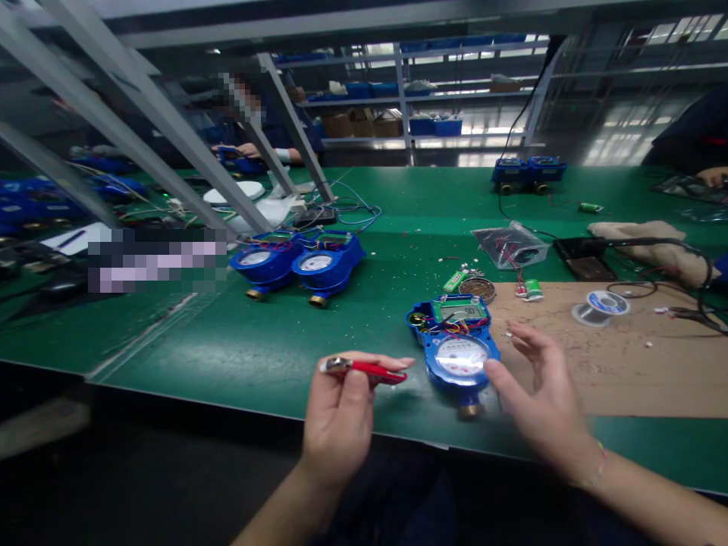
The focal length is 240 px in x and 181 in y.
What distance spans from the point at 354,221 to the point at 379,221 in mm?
78

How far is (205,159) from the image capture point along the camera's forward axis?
1.678 ft

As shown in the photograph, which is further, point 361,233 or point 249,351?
point 361,233

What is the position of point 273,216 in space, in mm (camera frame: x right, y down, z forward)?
(-275, -240, 848)

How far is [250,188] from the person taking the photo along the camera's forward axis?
1089 millimetres

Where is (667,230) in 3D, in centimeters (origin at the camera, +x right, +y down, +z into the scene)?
(63.1, -12.2, 36.3)

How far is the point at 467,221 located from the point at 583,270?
13.46 inches

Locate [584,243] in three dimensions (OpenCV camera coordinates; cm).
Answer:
(44.6, -8.2, 39.3)

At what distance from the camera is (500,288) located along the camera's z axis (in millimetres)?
412

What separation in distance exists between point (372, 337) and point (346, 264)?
0.607ft

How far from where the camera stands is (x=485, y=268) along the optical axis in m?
0.47

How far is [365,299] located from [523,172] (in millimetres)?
728

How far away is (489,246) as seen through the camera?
50.4cm

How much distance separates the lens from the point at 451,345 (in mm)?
269

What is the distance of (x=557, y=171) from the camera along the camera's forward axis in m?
0.63

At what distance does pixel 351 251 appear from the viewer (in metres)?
0.48

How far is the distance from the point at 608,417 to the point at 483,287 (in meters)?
0.28

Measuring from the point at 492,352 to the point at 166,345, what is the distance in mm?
574

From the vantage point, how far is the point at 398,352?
36.8cm
